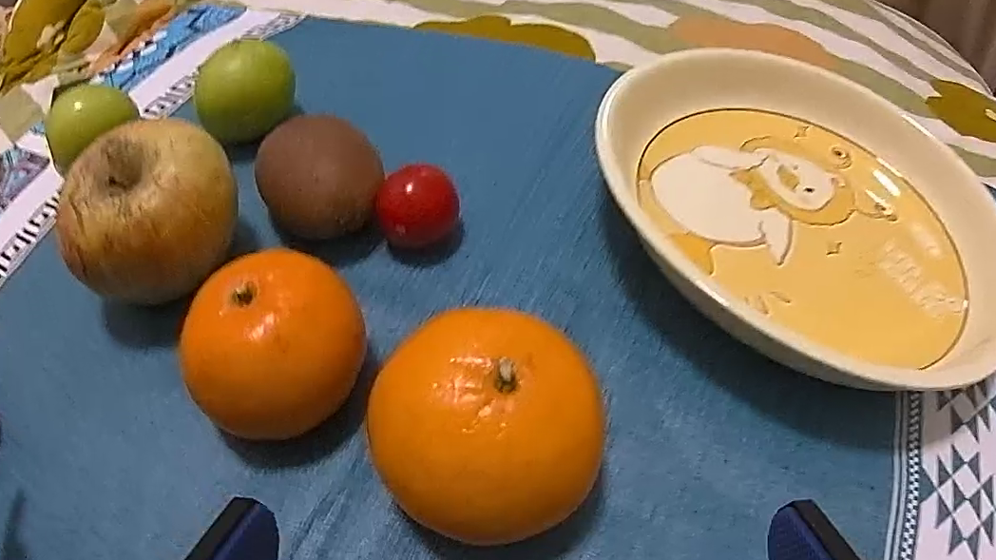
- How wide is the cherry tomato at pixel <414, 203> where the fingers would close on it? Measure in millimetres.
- 30 millimetres
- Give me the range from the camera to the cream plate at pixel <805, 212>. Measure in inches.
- 9.0 inches
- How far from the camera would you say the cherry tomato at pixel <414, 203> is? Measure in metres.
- 0.198 metres
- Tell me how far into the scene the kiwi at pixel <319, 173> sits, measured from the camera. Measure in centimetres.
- 19.5 centimetres
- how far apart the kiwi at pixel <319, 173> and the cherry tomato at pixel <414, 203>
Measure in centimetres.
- 3.7 centimetres
